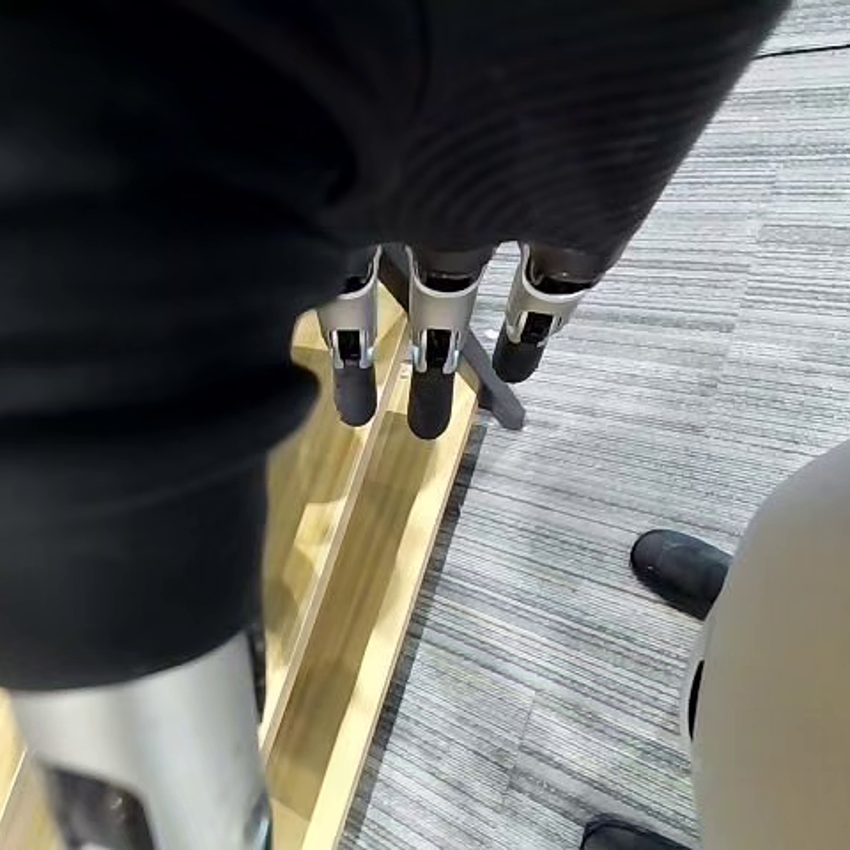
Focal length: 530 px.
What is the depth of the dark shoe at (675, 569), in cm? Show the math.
Physical span ≈ 6.2 cm
Edge pixels: (662, 597), (692, 537)
Apparent span = √((692 - 662)² + (597 - 537)²) = 67 px
Depth = focal length × physical span / apparent span = 530 × 6.2 / 67 = 49.0 cm
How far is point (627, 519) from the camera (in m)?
0.527
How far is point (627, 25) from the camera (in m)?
0.042
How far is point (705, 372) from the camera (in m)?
0.527
